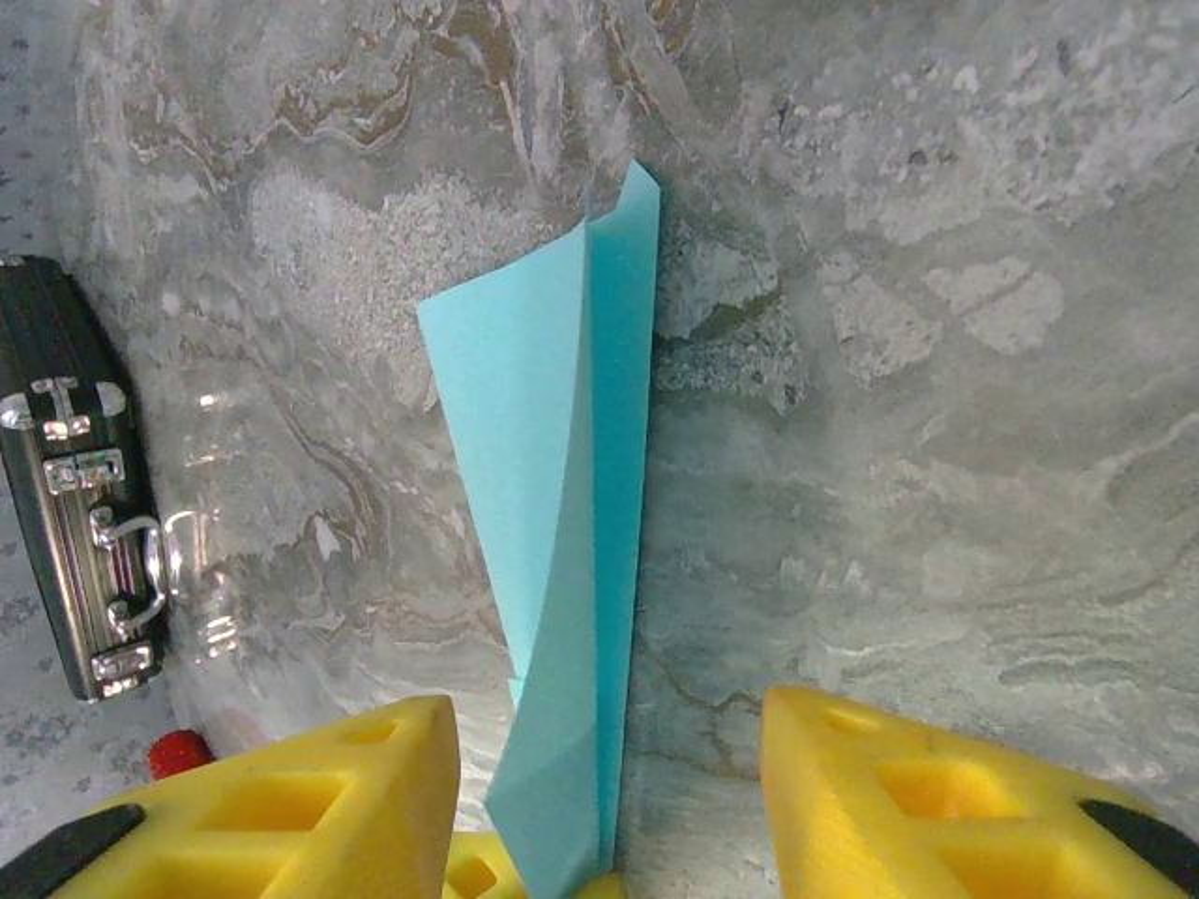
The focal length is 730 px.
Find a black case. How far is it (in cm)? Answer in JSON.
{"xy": [77, 487], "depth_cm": 46.4}
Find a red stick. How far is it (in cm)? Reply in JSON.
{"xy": [178, 755], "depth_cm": 56.8}
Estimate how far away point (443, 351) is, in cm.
19.2
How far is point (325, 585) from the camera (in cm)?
30.1
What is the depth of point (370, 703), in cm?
29.4
